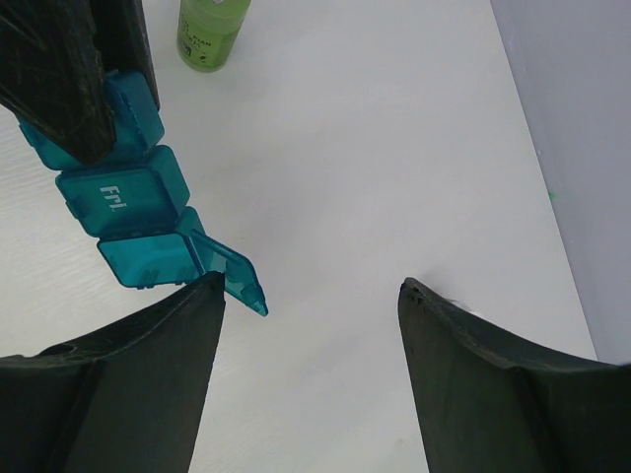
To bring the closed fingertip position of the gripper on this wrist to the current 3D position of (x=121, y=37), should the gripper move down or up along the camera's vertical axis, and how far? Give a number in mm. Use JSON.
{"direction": "up", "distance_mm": 84}

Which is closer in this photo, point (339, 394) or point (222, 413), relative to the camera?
point (222, 413)

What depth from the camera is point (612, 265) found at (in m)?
0.549

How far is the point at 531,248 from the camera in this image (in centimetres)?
55.7

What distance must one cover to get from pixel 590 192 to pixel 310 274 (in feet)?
1.365

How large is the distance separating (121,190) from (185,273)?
1.69 inches

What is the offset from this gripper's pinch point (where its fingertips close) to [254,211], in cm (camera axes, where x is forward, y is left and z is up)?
(25.0, 6.1, 4.4)

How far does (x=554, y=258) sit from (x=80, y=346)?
25.33 inches

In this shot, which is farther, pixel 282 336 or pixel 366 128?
pixel 366 128

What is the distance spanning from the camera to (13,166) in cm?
32.0

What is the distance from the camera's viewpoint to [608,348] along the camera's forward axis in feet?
1.997

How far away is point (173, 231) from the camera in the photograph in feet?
0.488

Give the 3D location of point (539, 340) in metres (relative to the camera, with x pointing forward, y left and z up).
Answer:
(0.566, -0.330, -0.154)

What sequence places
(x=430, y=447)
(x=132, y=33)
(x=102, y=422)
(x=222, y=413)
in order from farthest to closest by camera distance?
(x=222, y=413) > (x=132, y=33) > (x=430, y=447) > (x=102, y=422)

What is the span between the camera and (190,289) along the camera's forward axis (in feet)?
0.403

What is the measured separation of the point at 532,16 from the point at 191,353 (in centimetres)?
59.5

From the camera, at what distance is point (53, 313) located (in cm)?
33.3

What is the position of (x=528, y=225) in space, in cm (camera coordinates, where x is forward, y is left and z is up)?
(55.4, -30.6, 1.6)

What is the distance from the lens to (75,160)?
13.2 centimetres

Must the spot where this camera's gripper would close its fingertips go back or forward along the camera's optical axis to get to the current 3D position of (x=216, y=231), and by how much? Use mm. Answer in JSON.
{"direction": "forward", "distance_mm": 236}

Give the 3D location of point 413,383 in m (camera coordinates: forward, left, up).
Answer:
(0.125, -0.031, -0.048)

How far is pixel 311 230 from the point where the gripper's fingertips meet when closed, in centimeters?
27.5

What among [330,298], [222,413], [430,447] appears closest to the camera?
[430,447]

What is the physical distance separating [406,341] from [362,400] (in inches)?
13.93

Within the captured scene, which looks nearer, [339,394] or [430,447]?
[430,447]

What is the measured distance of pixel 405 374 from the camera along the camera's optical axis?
1.554 ft

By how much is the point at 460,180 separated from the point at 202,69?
33.9cm
